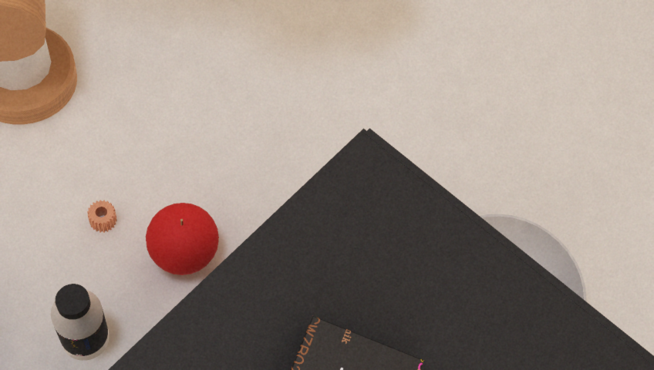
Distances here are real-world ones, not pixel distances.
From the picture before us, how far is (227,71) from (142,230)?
0.753ft

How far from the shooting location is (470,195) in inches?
41.79

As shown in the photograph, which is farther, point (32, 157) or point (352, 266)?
point (32, 157)

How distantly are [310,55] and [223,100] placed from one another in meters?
0.13

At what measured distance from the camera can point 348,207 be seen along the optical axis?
694 millimetres

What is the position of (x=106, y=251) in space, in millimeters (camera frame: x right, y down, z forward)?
(-235, 71, 975)

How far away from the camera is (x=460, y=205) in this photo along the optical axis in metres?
0.71

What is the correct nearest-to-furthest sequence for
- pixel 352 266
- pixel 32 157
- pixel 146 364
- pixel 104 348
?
pixel 146 364, pixel 352 266, pixel 104 348, pixel 32 157

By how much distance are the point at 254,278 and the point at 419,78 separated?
53.9cm

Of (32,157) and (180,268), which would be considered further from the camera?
(32,157)

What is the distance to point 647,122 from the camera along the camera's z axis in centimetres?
114.1

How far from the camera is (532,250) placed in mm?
1016

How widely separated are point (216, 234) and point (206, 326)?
31.4 centimetres

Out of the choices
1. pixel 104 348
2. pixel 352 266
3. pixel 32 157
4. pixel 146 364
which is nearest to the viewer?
pixel 146 364

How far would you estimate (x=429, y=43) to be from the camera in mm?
1158

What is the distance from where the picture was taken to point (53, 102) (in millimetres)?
1023

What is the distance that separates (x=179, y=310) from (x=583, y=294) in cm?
50.1

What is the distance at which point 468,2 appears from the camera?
119.7 centimetres

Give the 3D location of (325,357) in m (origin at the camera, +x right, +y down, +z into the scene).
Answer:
(-0.001, 0.115, 0.615)

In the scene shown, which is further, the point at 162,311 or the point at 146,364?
the point at 162,311

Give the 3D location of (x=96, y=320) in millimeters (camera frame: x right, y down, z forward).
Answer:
(-216, 126, 856)

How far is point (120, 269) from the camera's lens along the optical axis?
3.176 feet

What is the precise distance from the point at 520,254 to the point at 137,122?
52.7 cm
